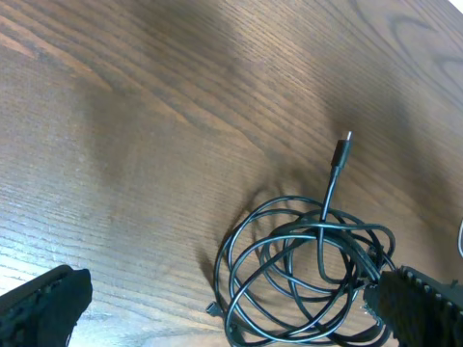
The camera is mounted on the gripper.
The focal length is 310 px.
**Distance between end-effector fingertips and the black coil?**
17.5 centimetres

